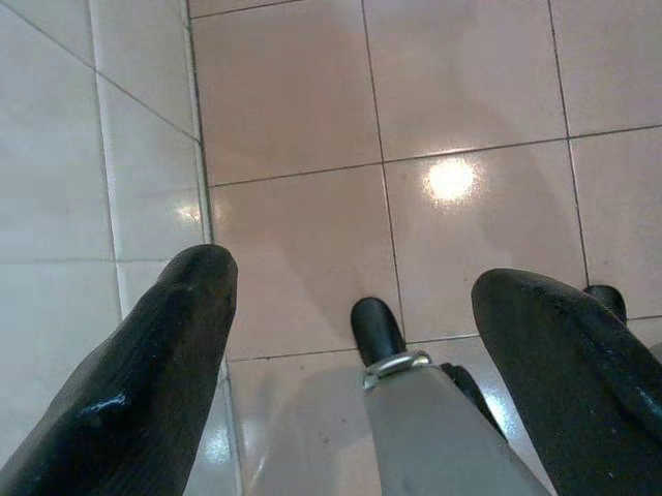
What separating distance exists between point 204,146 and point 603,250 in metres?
0.627

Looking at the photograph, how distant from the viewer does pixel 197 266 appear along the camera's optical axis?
0.087 metres

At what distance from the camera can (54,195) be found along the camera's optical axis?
0.335m

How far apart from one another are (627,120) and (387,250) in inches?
15.89

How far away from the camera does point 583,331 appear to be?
0.222 feet

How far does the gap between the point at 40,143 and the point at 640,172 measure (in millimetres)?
741

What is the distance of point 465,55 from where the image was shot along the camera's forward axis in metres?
0.655

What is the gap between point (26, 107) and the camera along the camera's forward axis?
31.9 centimetres

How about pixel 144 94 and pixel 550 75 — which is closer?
pixel 144 94

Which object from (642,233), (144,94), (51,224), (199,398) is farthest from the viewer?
(642,233)

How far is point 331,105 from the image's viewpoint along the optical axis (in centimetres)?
67.2

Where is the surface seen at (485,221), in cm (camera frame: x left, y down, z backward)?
(-22.7, -3.9, -64.4)

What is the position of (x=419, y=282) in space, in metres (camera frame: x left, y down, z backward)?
(-0.129, 0.055, -0.655)

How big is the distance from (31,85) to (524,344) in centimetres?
39.3

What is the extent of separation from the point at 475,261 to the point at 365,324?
0.631 feet

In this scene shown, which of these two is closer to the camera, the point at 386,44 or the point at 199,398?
the point at 199,398

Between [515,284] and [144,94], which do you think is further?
[144,94]

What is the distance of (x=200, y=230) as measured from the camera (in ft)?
2.042

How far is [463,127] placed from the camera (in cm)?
65.1

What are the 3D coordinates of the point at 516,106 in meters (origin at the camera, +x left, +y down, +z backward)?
(-0.275, -0.214, -0.644)

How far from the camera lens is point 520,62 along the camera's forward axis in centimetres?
64.6

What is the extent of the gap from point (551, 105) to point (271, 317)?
1.762 feet

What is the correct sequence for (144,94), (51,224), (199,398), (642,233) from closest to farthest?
(199,398), (51,224), (144,94), (642,233)
